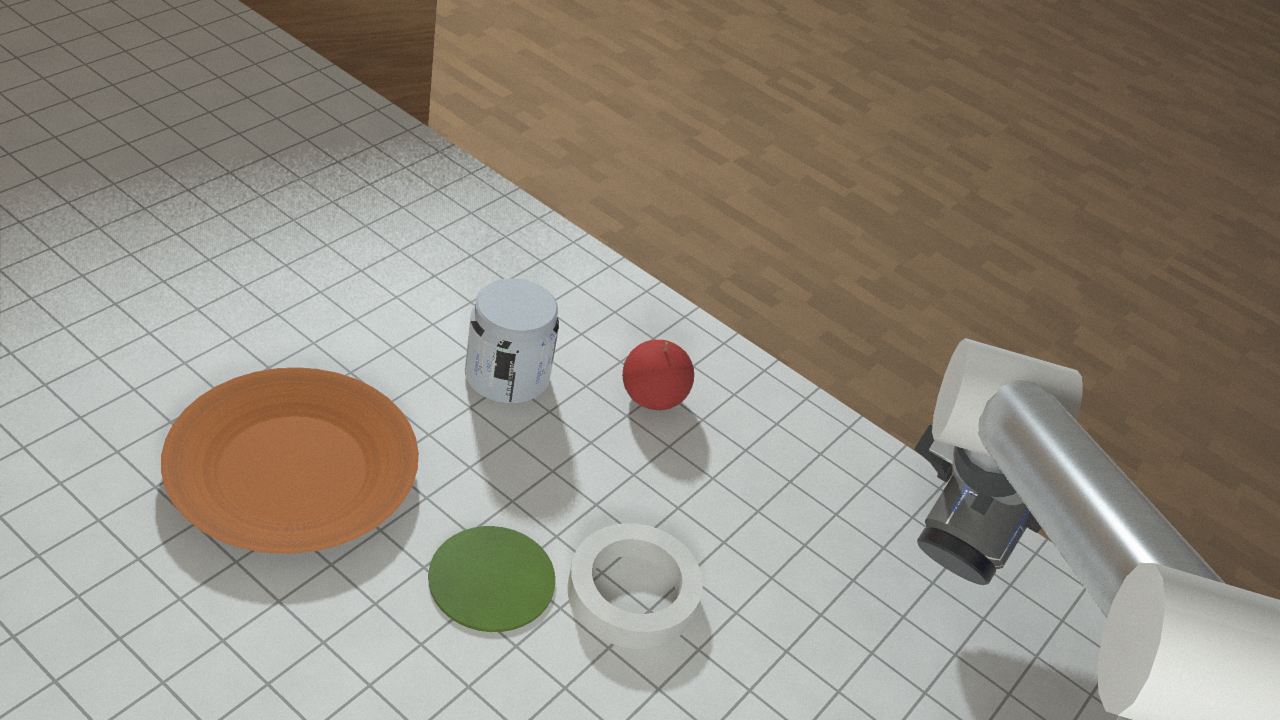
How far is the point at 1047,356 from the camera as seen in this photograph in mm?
2551

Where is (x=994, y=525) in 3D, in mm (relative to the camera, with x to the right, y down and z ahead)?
(289, 135, 1040)

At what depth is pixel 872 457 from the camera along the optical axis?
4.056 feet

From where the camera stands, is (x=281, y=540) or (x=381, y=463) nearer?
(x=281, y=540)

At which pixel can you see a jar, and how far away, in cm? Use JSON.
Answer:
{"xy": [511, 340], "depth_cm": 114.7}

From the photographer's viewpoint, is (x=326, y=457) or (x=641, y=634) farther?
(x=326, y=457)

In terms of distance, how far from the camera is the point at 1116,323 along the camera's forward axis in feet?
8.765

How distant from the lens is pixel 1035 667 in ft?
3.563

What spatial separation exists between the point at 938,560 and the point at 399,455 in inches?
18.64

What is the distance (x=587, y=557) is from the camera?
1.059 metres

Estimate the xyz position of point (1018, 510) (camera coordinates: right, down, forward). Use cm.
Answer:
(31.1, 12.3, 104.7)

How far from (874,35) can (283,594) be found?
109.87 inches

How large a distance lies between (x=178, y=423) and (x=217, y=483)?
6.6 centimetres

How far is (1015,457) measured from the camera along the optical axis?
760 mm

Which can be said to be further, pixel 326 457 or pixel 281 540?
pixel 326 457

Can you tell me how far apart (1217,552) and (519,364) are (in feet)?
5.200

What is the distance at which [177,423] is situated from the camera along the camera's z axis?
3.578ft

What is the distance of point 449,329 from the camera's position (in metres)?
1.265
